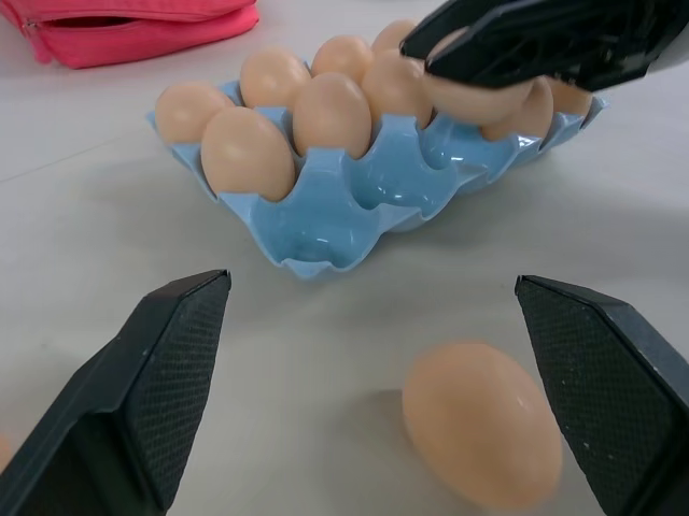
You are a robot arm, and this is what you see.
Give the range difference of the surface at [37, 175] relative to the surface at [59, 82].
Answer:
Something like -0.073 m.
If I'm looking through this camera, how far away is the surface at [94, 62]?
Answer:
Roughly 0.306 m from the viewpoint.
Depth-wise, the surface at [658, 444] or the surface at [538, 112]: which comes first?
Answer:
The surface at [658, 444] is closest.
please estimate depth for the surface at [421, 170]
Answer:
Roughly 0.194 m from the viewpoint.
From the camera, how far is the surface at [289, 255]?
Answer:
The surface at [289, 255] sits about 0.178 m away.
